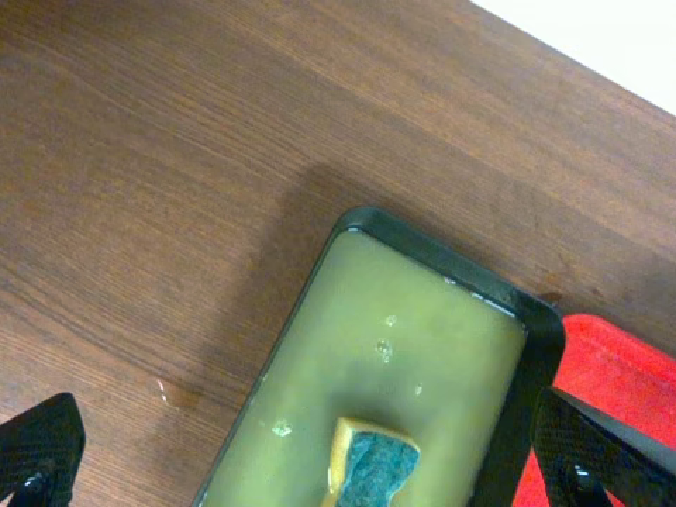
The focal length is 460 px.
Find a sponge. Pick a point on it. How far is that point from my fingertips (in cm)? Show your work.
Where the fingertips would meet: pixel (307, 416), depth ~ 9.5 cm
Sponge: pixel (373, 451), depth ~ 29.9 cm
Forward = object depth - fingertip depth = 29.9 - 9.5 = 20.4 cm
Right of the fingertips ~ 4.2 cm
Down from the fingertips ~ 9.5 cm
Straight-line distance = sqrt(forward**2 + right**2 + down**2) = sqrt(20.4**2 + 4.2**2 + 9.5**2) = 22.9 cm
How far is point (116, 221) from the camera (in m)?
0.329
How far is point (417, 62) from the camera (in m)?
0.408
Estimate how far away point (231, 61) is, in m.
0.375
